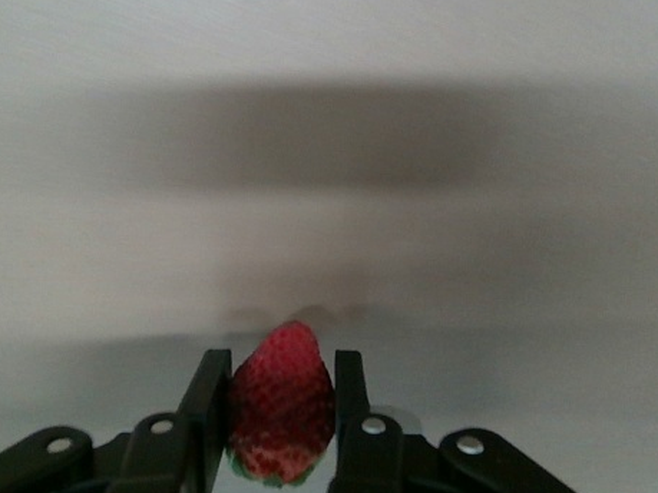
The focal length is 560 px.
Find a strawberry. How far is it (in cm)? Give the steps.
Location: (280, 390)
Edge pixels: (281, 326), (281, 485)
Size in the image = 485 - 326 = 159 px
Real size ≈ 3.8 cm
Depth = focal length * real size / size in the image = 560 * 3.8 / 159 = 13.4 cm
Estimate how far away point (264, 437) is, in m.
0.132
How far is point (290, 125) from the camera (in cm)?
14.9
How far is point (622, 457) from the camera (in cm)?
18.0
